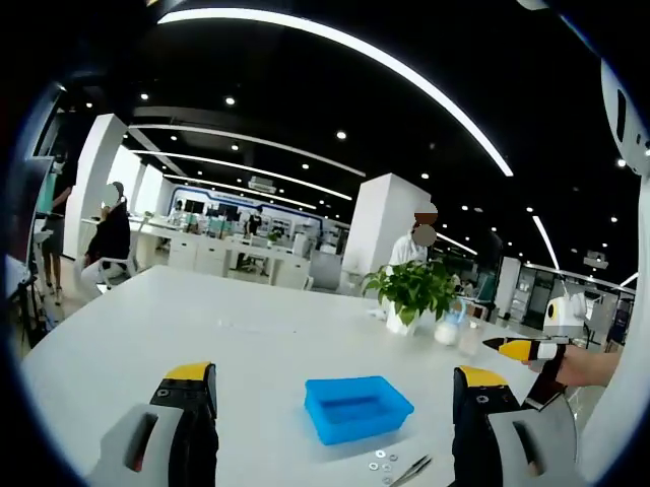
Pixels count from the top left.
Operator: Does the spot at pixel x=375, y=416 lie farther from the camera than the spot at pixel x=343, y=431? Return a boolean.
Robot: true
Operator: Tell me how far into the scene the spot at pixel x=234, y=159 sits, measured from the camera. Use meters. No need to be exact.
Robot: approximately 3.8 m
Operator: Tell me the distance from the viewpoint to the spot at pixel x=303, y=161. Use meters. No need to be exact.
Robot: approximately 3.7 m
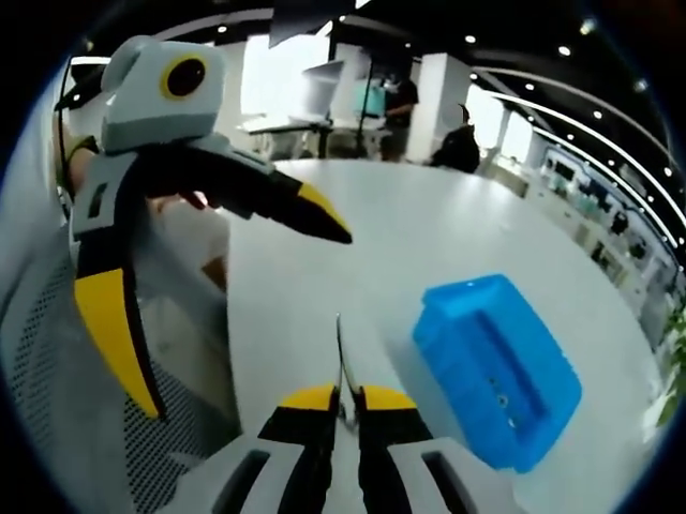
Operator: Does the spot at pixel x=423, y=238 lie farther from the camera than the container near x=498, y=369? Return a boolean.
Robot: true
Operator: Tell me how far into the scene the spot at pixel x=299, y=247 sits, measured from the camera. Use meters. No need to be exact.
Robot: approximately 0.3 m
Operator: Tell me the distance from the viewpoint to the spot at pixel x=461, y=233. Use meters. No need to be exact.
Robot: approximately 0.4 m
